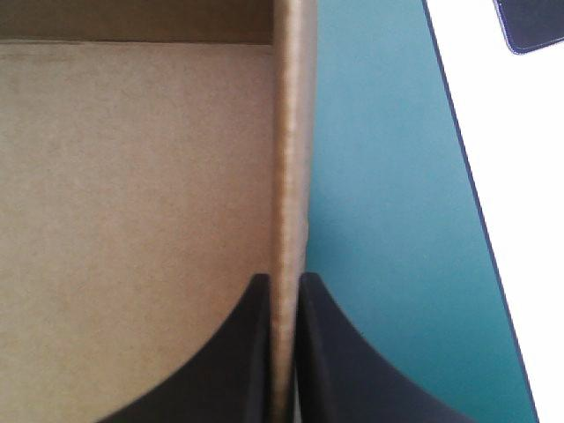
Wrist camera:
Need depth of the box at (132, 220) from the camera. Measure in cm.
Answer:
about 18.7 centimetres
What's the camera's distance to the point at (229, 376) in cm?
Answer:
about 7.2 centimetres
how far is the box at (132, 220) from the point at (416, 295) in real life
Measure in cm.
Answer:
about 14.8 centimetres
Could you estimate how far the point at (359, 209) is from the camera in cm?
Answer:
about 22.9 centimetres
From where this photo was taken, how far away is the point at (347, 339) in cm?
Answer:
about 8.5 centimetres
What's the distance from my viewpoint to the point at (416, 295) in cm?
Answer:
about 23.0 centimetres
Between the point at (463, 115) and the point at (247, 293), which is at greater depth?
Answer:
the point at (463, 115)
Report the depth value at the point at (548, 102). Measure in cm.
Answer:
about 23.0 centimetres
